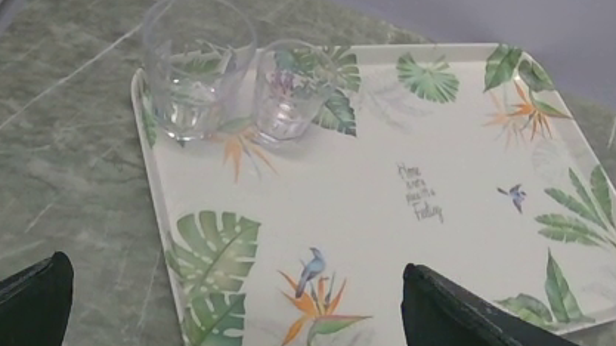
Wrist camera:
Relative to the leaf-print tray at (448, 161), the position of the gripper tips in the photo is lower.
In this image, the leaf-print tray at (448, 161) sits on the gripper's right.
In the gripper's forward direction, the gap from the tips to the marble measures 21.4 cm.
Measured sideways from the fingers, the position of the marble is 16.8 cm to the left.
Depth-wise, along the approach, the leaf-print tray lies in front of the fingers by 29.7 cm.
